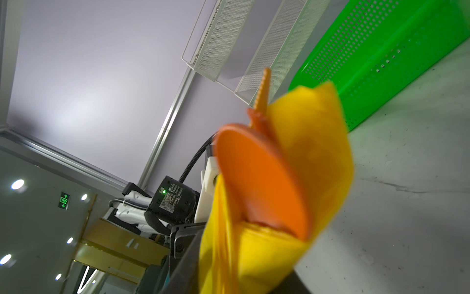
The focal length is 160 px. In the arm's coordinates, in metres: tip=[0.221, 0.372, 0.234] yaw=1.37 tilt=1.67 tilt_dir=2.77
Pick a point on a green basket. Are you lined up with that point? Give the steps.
Green basket: at (381, 64)
Spot straight below the gripper: below the image
Error right in the image ≈ 0.211 m
Error up in the image ≈ 0.179 m
Image right, in the arm's axes = (cos(yaw), sin(yaw)) = (cos(1.37), sin(1.37)) = (0.199, 0.980)
Image up, in the arm's axes = (-sin(yaw), cos(yaw)) = (-0.980, 0.199)
Move = error right × image right + error up × image up = 0.211 × (0.199, 0.980) + 0.179 × (-0.980, 0.199) = (-0.133, 0.242) m
Goal = tip + move = (0.221, 0.372) + (-0.133, 0.242) = (0.088, 0.614) m
Length of the move = √((-0.133)² + 0.242²) = 0.276 m
Lined up (within 0.02 m)? 0.276 ≥ 0.02, so no
